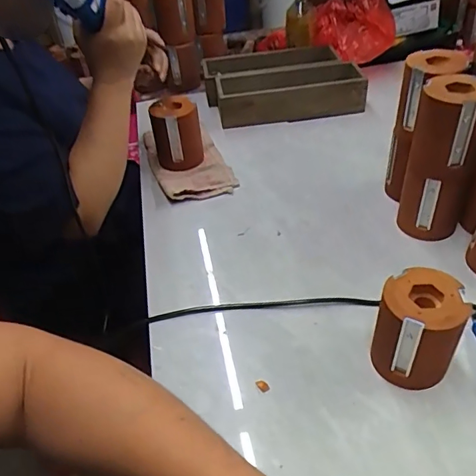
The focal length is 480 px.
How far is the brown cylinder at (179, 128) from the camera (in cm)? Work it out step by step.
Edges: (169, 96), (183, 171)
True size ≈ 13.4 cm
Apparent size = √((183 − 169)² + (171 − 96)²) = 76 px
Distance = focal length × true size / apparent size = 480 × 13.4 / 76 = 84.6 cm
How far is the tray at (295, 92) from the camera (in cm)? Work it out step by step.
Edges: (206, 96), (366, 78)
True size ≈ 33.0 cm
Apparent size = √((366 − 206)² + (96 − 78)²) = 161 px
Distance = focal length × true size / apparent size = 480 × 33.0 / 161 = 98.4 cm
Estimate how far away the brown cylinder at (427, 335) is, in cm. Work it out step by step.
Edges: (420, 266), (420, 389)
True size ≈ 12.4 cm
Apparent size = 389 − 266 = 123 px
Distance = focal length × true size / apparent size = 480 × 12.4 / 123 = 48.4 cm
